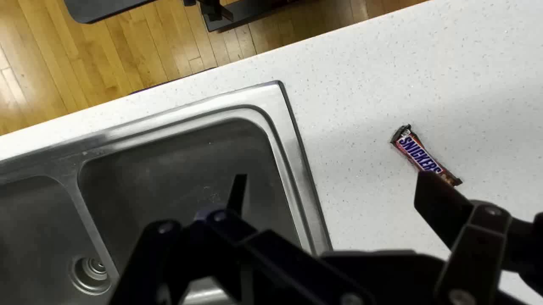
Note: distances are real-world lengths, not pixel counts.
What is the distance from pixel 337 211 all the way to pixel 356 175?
0.228ft

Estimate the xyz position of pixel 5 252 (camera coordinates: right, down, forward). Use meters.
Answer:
(-0.561, 0.216, 0.646)

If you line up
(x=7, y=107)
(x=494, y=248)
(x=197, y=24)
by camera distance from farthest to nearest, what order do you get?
(x=7, y=107) > (x=197, y=24) > (x=494, y=248)

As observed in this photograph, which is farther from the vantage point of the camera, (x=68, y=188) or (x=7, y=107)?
(x=7, y=107)

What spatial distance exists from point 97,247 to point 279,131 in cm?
41.6

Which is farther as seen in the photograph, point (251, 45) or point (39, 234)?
point (251, 45)

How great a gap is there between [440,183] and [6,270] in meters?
0.866

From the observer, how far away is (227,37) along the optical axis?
1.280 meters

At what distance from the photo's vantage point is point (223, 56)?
130.2 cm

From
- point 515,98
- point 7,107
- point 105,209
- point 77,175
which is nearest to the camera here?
point 515,98

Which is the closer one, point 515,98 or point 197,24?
point 515,98

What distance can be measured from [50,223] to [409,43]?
0.719 meters

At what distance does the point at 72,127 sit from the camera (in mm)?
516

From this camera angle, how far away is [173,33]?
1.298 m

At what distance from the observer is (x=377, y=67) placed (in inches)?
17.22

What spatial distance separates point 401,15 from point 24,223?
77.4 centimetres

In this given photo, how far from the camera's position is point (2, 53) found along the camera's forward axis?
139.7 cm

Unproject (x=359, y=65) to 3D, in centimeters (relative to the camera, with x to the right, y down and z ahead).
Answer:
(12.0, -11.9, 43.9)

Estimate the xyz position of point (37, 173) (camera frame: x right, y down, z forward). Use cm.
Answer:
(-41.8, 4.3, 54.7)

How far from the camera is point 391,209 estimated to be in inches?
19.40

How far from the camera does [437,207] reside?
137mm

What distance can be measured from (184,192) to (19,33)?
4.289 feet

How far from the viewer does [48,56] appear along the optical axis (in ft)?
4.527
